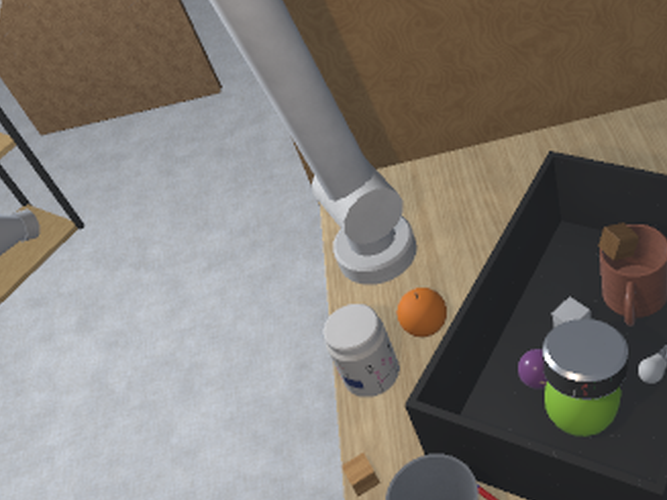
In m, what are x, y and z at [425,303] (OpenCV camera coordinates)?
(0.110, 0.063, 1.008)

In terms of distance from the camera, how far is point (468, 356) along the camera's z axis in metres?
0.934

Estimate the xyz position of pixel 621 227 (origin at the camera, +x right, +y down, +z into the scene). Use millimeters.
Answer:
(328, -25, 936)

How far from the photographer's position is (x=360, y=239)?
1057mm

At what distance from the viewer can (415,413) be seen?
33.43 inches

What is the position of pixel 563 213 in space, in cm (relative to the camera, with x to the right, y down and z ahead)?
(30.1, -4.7, 108.4)

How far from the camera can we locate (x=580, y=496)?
798 millimetres

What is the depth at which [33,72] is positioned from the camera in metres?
2.554

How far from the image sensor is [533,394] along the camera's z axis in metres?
0.943

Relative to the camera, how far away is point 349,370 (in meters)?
0.966

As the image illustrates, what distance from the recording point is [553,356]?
32.51 inches

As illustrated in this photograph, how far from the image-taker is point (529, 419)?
0.925 meters
